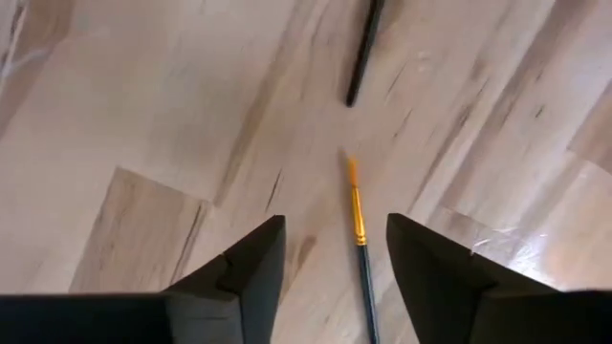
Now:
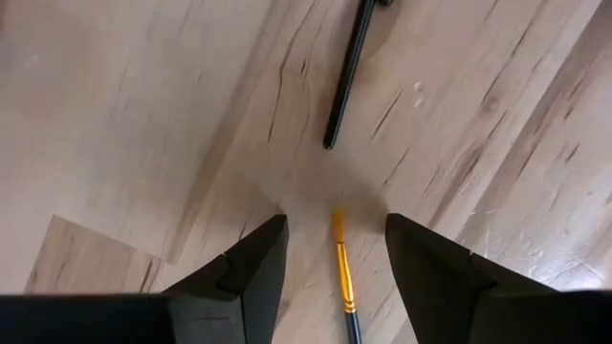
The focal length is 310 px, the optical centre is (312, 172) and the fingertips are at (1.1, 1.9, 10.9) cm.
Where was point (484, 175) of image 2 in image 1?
[472, 130]
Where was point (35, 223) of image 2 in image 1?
[101, 172]
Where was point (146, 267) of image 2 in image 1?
[196, 211]
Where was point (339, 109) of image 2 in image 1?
[360, 74]
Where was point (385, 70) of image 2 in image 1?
[396, 42]
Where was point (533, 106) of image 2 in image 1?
[511, 72]
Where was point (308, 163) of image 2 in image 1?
[333, 119]
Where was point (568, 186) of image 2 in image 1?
[537, 139]
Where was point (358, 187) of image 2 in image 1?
[374, 139]
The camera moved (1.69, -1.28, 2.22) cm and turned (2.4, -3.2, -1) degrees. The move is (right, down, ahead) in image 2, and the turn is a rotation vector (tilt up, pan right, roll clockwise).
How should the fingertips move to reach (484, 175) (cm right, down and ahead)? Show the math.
Same point in image 1: (472, 130)
Lens distortion: small
Corrected for the turn = (472, 130) rotated by (-2.4, 3.2, 1) degrees = (494, 145)
Disparity in y = 145 - 175 = -30 px
Pixels from centre = 145 - 172 = -27 px
Depth = (focal length * move down - pixels from centre * move ahead) / disparity = (310 * (-1.28) - (-27) * 2.22) / (-30) = (-396.8 - (-59.94)) / (-30) = -336.86 / (-30) = 11.2 cm
Right of the camera = (x - centre x) * depth / focal length = (484 - 312) * 11.2 / 310 = 6.2 cm
Down from the camera = (y - centre y) * depth / focal length = (175 - 172) * 11.2 / 310 = 0.1 cm
Offset = (right, down, depth) - fingertips = (6.2, 0.1, 11.2) - (1.1, 1.9, 10.9) = (5.1, -1.8, 0.3) cm
If I closed now, would that point be between the fingertips? no
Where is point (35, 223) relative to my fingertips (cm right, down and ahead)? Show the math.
Same point in image 1: (101, 172)
Lens distortion: small
Corrected for the turn = (101, 172) rotated by (-2.4, 3.2, 1) degrees = (125, 181)
Disparity in x = 125 - 35 = 90 px
Pixels from centre = 125 - 312 = -187 px
Depth = (focal length * move right - pixels from centre * move ahead) / disparity = (310 * 1.69 - (-187) * 2.22) / 90 = (523.9 - (-415.14)) / 90 = 939.04 / 90 = 10.4 cm
Right of the camera = (x - centre x) * depth / focal length = (35 - 312) * 10.4 / 310 = -9.3 cm
Down from the camera = (y - centre y) * depth / focal length = (223 - 172) * 10.4 / 310 = 1.7 cm
Offset = (right, down, depth) - fingertips = (-9.3, 1.7, 10.4) - (1.1, 1.9, 10.9) = (-10.4, -0.2, -0.5) cm
If I closed now, would that point be between the fingertips? no
